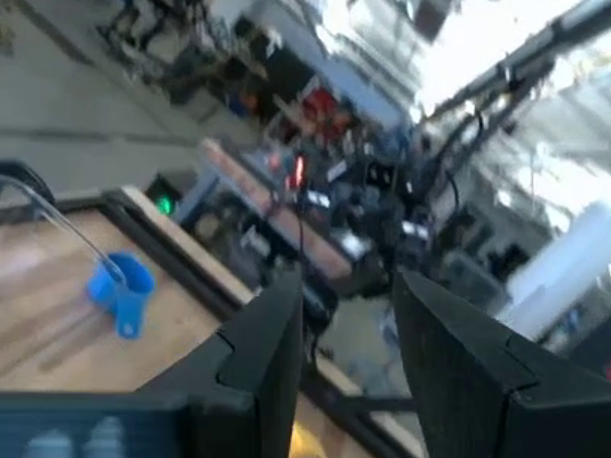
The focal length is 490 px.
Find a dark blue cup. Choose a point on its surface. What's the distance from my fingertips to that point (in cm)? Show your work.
Where the fingertips would meet: pixel (355, 295), depth ~ 11.0 cm
Dark blue cup: pixel (119, 297), depth ~ 56.0 cm
Forward = object depth - fingertip depth = 56.0 - 11.0 = 45.0 cm
Right of the fingertips ~ -23.1 cm
Down from the fingertips ~ 8.1 cm
Total distance = sqrt(forward**2 + right**2 + down**2) = sqrt(45.0**2 + (-23.1)**2 + 8.1**2) = 51.2 cm
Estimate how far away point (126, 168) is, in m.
3.039
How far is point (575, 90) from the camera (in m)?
3.631
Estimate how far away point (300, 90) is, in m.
4.486
